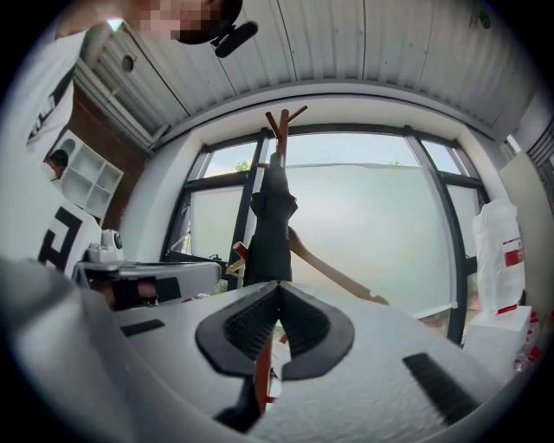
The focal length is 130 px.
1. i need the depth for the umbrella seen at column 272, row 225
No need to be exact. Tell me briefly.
0.2 m.
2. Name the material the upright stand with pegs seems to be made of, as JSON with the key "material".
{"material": "wood"}
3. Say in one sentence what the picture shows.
The picture shows a wide-angle view past a dark gripper towards a pegged stand with a black item on it, in a room with large windows.
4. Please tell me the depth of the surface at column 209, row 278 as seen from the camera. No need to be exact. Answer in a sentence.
Its depth is about 0.1 m.
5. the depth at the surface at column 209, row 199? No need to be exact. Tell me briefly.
Somewhere near 1.3 m.
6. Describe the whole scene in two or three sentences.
A dark two-jawed gripper is in the foreground of a fisheye view, above a pale surface. Beyond it, a reddish-brown stand with pegs has a long black item hanging on it, in front of large dark-framed windows. White shelving is on the left, a white item with red markings is on the right, and part of a person shows at the top with the face blurred.
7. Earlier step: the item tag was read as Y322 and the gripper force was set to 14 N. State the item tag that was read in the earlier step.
The item tag was read as Y322.
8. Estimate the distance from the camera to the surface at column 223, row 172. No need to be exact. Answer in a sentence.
The camera is 1.4 m from the surface at column 223, row 172.
